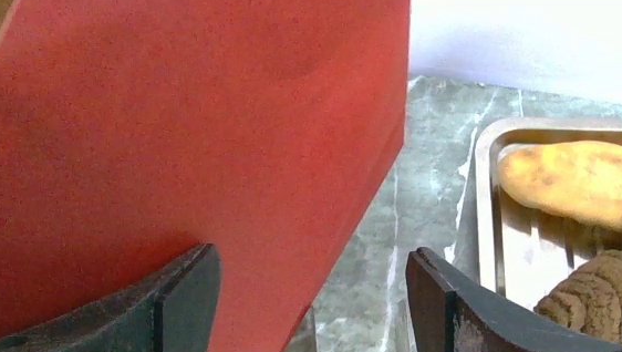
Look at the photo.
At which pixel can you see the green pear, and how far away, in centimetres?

Not visible.

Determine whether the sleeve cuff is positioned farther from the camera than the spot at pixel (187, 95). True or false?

No sleeve cuff visible.

